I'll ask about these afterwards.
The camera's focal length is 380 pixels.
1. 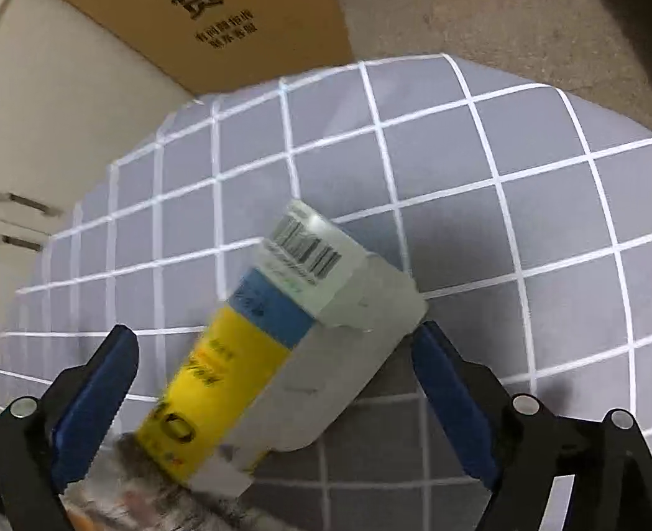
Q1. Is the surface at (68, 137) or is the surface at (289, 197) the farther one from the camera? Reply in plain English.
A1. Probably the surface at (68, 137).

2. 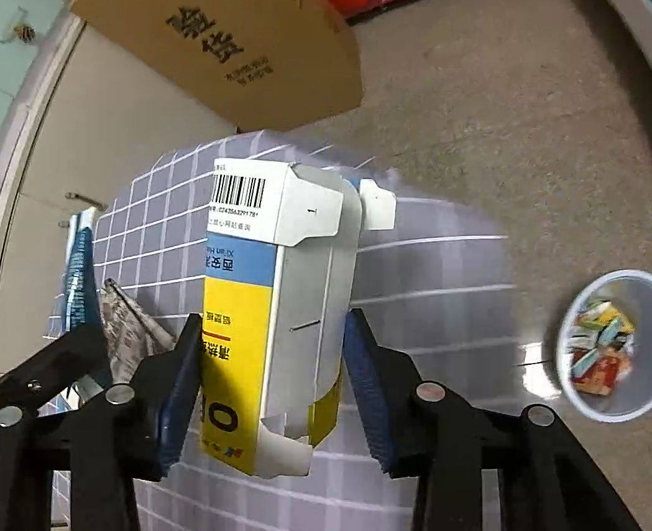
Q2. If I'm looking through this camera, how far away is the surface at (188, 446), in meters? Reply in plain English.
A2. The depth is 0.285 m.

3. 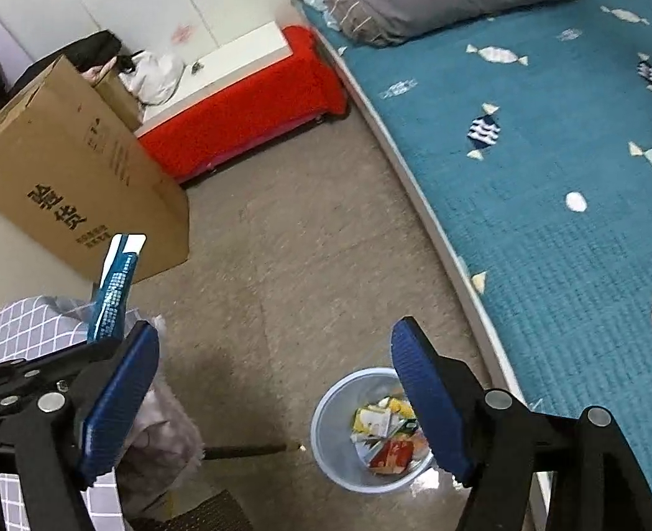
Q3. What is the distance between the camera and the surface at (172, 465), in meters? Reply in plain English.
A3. Depth: 0.462 m.

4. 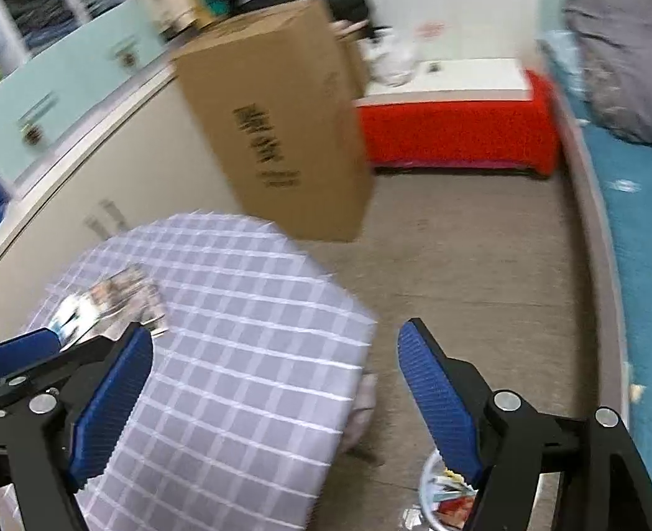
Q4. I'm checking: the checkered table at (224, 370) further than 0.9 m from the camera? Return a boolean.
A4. False

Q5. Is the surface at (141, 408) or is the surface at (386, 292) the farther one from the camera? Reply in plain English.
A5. It would be the surface at (386, 292).

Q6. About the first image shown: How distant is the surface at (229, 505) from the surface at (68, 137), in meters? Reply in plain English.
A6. About 0.720 m.

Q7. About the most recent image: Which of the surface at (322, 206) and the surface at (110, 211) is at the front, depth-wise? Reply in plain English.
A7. The surface at (110, 211) is nearer.

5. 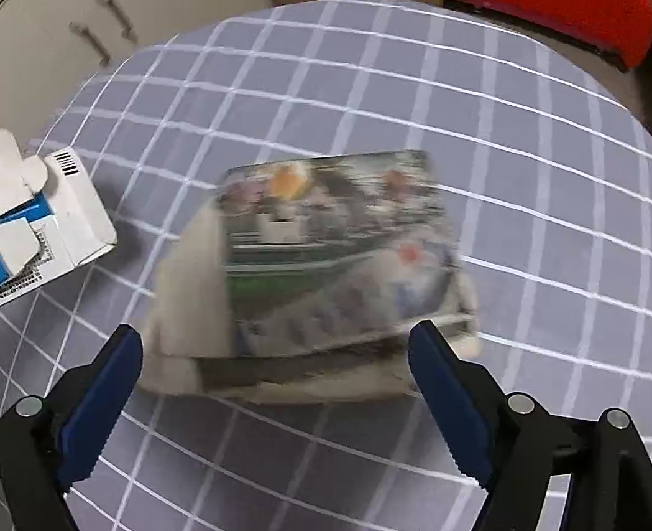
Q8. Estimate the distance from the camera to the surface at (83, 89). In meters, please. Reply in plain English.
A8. The surface at (83, 89) sits about 0.239 m away.

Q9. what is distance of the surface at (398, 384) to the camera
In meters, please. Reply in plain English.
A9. Roughly 0.162 m.

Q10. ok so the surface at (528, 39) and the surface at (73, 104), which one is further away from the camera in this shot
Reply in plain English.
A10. It's the surface at (73, 104).

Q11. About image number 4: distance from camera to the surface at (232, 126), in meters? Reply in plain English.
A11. It's 1.172 m away.

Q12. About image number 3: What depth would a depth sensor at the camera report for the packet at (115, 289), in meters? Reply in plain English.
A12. 0.156 m from the camera.

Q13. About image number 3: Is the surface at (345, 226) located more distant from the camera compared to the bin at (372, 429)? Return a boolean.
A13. True

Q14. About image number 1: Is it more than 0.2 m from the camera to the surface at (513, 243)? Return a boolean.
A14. False

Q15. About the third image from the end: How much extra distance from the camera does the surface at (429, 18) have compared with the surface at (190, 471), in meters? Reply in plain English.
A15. My estimate is 0.338 m.

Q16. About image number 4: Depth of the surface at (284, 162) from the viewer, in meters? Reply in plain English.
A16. That's 1.245 m.

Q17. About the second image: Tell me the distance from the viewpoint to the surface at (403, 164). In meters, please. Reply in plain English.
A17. I'd say 1.032 m.

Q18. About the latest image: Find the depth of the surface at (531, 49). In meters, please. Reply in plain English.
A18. 0.202 m or so.

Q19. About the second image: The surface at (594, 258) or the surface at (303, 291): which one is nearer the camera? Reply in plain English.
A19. It looks like the surface at (303, 291) is nearer.

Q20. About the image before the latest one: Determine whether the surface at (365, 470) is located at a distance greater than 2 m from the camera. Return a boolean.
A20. False

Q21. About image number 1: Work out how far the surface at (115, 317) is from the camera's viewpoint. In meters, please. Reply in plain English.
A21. Estimated at 0.180 m.

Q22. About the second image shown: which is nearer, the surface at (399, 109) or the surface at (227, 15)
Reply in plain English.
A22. It looks like the surface at (227, 15) is nearer.

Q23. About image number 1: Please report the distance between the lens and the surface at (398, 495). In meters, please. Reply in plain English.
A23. That's 0.120 m.

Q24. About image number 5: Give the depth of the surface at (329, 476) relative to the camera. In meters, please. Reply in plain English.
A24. It's 0.157 m away.

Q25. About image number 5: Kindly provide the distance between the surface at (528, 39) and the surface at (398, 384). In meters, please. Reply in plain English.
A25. Roughly 0.235 m in a straight line.

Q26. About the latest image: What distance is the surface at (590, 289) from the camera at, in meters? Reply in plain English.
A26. Its depth is about 0.164 m.

